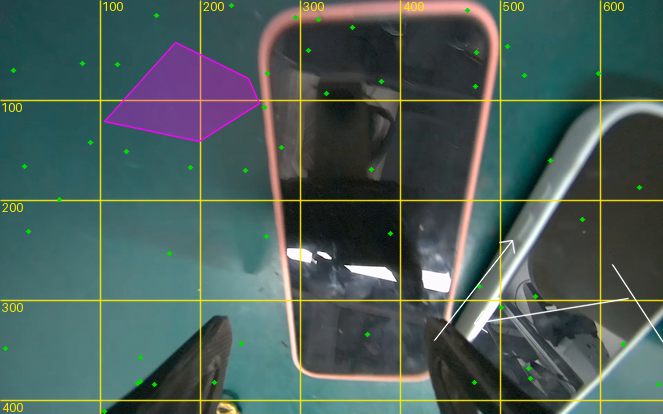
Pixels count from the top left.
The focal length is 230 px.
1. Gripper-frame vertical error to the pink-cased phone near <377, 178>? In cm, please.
up by 5.3 cm
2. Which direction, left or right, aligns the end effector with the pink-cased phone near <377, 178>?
right
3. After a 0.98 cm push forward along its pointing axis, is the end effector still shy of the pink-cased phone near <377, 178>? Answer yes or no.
yes
